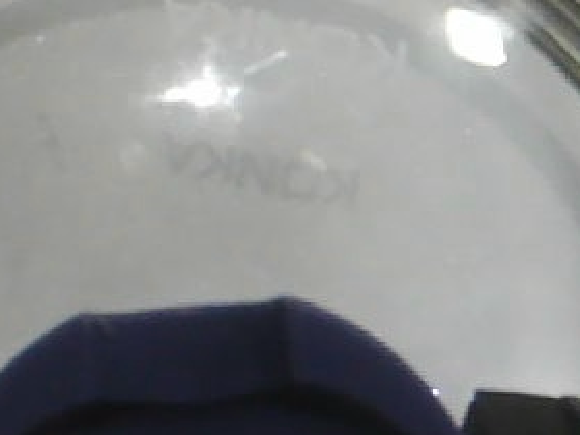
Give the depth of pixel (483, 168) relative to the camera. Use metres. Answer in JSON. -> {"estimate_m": 0.184}
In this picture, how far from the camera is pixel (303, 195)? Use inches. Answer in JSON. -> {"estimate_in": 7.1}
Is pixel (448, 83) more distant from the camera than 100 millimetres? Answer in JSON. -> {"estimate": true}
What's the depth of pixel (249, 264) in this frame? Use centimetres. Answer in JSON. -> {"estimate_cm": 18.1}
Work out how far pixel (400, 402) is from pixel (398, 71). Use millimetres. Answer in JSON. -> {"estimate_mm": 99}
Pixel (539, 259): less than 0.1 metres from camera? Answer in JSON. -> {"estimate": false}
